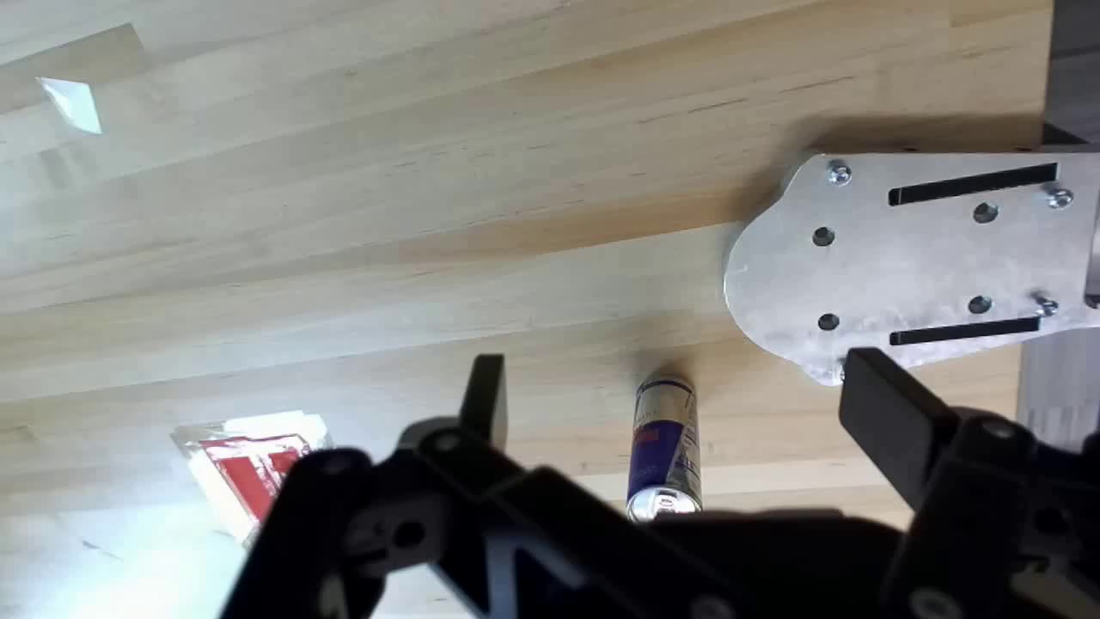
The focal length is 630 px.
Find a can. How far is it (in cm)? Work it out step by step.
Position in the image: (666, 484)
Edge pixels: (632, 448), (699, 448)
Apparent size = 699 - 632 = 67 px
Real size: about 4.9 cm
Depth = focal length * real size / apparent size = 630 * 4.9 / 67 = 46.1 cm
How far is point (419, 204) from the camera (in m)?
0.499
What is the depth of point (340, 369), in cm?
59.6
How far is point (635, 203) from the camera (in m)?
0.469
